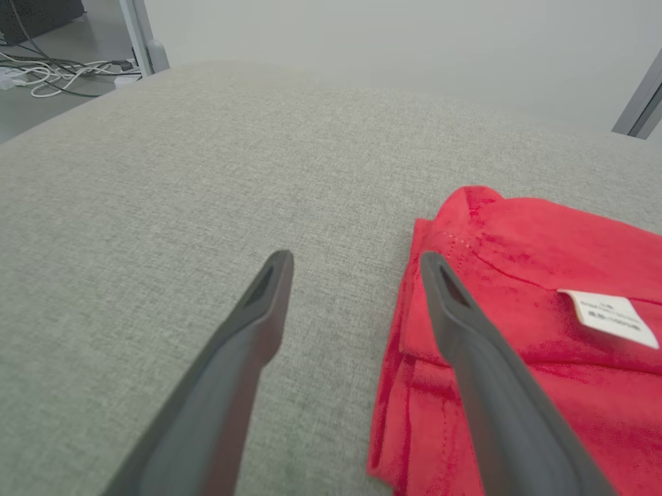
the spot at column 277, row 164 depth beyond the spot at column 398, row 410: 106 mm
distance from camera to the spot at column 123, row 193: 208 mm
viewer distance to the spot at column 408, row 249: 171 mm
camera-to-spot at column 286, row 392 distance: 128 mm
measured depth of the spot at column 387, row 54: 609 mm
dist the spot at column 408, row 249 to the spot at column 123, row 193: 168 mm
the spot at column 155, row 60 camera range: 846 mm
